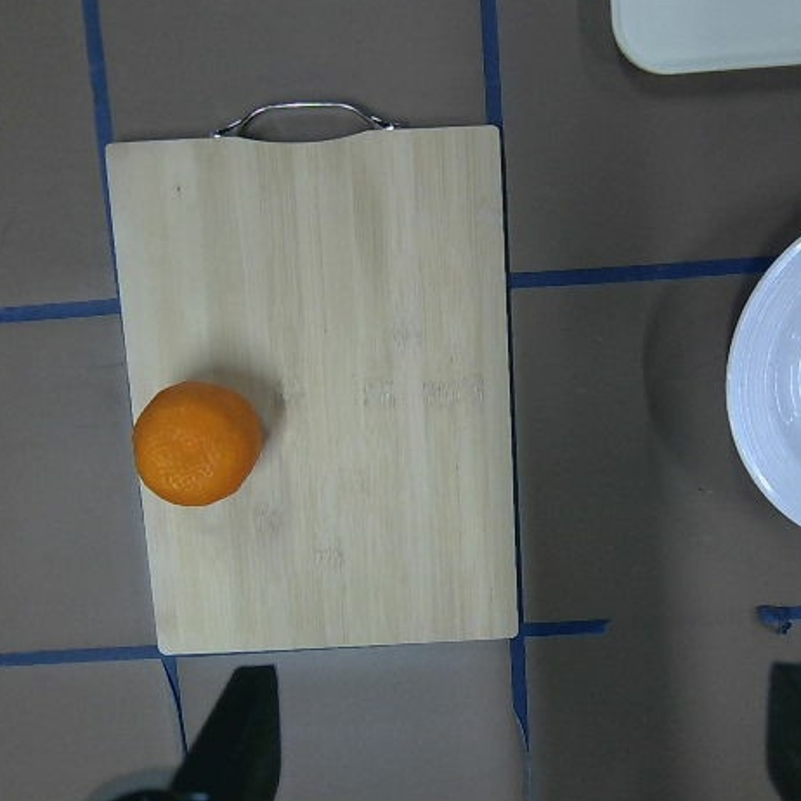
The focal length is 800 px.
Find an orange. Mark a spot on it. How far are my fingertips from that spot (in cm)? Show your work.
Where the fingertips would meet: at (516, 685), depth ≈ 16.0 cm
Orange: at (198, 442), depth ≈ 44.9 cm
Ahead = object depth - fingertip depth = 44.9 - 16.0 = 28.9 cm
Right of the fingertips ≈ -15.5 cm
Down from the fingertips ≈ -3.2 cm
Straight-line distance = √(ahead² + right² + down²) = √(28.9² + (-15.5)² + (-3.2)²) = 32.9 cm
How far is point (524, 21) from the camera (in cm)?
49.1
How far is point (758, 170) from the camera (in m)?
0.508
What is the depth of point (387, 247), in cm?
50.5
